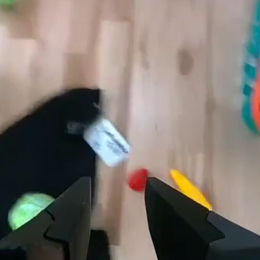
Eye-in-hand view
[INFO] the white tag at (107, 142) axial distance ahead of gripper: 20 centimeters
